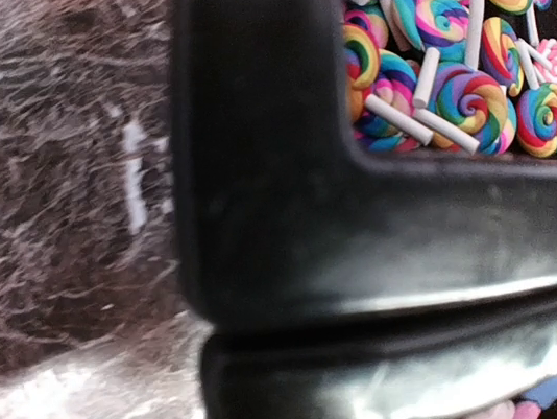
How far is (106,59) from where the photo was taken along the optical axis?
0.341ft

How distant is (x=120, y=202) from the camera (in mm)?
114

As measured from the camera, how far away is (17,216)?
0.089 meters

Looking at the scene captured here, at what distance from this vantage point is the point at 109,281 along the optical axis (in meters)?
0.113

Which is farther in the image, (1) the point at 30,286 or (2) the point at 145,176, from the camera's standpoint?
(2) the point at 145,176

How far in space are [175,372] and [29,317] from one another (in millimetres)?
65

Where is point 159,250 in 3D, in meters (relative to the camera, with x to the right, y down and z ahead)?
(-0.044, 0.015, 0.126)

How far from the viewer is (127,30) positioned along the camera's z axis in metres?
0.108

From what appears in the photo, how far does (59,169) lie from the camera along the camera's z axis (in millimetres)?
98

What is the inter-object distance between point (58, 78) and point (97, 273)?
0.065 metres

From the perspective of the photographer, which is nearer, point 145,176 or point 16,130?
point 16,130

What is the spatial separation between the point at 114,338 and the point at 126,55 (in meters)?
0.100

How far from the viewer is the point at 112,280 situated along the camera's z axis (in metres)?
0.113

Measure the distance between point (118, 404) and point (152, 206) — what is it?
7.9 cm

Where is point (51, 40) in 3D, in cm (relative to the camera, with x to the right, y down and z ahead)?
(-7.2, -5.4, 9.0)

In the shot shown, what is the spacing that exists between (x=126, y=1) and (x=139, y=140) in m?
0.052

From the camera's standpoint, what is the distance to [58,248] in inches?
3.92

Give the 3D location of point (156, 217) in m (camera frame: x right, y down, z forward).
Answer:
(-0.044, 0.003, 0.124)

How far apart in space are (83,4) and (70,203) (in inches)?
2.64

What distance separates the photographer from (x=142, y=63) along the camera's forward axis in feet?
0.372

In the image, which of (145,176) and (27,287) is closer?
(27,287)
